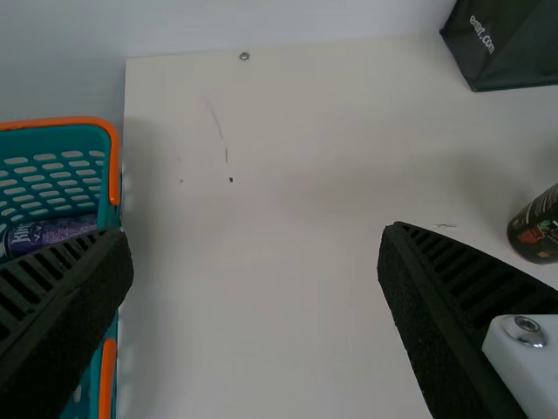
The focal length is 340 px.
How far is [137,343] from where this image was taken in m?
0.326

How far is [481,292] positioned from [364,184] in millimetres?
337

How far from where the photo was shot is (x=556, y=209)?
313 millimetres

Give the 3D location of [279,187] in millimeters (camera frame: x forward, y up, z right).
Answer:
(404, 20, 1)

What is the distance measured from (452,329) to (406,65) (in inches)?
19.90

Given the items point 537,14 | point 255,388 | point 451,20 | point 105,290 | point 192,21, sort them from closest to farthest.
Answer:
1. point 105,290
2. point 255,388
3. point 537,14
4. point 192,21
5. point 451,20

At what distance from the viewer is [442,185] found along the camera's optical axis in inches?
16.18

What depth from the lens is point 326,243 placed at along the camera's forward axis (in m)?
0.375

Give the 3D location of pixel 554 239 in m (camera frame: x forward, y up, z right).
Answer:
(0.325, -0.034, 0.266)

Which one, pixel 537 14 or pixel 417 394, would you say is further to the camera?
pixel 537 14

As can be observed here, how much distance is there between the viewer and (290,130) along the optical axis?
0.439 metres

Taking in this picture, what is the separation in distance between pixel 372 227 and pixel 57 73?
48.9 cm

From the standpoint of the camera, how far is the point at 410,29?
51.7 centimetres

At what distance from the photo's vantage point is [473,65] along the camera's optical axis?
0.467m

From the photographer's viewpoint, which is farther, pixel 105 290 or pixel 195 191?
pixel 195 191

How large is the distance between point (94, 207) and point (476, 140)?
553 mm

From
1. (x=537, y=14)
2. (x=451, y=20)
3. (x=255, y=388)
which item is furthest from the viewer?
(x=451, y=20)

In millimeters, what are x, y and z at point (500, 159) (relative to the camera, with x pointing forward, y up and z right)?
(430, 57, 283)

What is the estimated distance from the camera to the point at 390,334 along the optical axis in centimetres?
33.6

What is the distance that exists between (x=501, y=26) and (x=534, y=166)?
0.179m

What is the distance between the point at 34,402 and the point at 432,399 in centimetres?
8.5

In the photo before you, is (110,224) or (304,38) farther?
(304,38)

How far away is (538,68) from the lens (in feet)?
1.536
